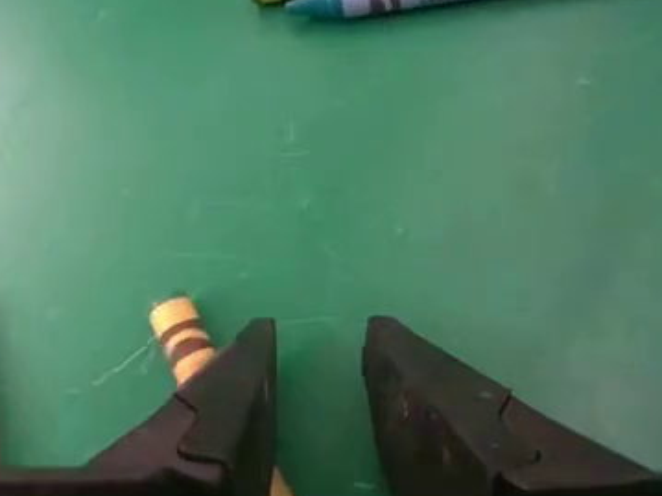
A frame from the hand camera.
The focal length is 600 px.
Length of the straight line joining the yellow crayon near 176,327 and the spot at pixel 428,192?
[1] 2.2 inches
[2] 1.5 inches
[1]
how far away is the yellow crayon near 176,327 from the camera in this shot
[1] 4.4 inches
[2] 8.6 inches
[1]
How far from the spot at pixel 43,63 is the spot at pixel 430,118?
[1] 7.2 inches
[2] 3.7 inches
[2]
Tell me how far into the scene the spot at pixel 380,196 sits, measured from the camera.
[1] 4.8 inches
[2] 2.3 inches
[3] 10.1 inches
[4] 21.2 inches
[1]
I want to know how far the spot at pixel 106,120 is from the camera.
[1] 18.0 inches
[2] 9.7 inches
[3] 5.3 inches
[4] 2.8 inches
[3]
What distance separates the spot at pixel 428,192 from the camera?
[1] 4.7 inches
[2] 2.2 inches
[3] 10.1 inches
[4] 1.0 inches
[1]
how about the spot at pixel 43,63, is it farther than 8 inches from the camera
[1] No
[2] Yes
[1]
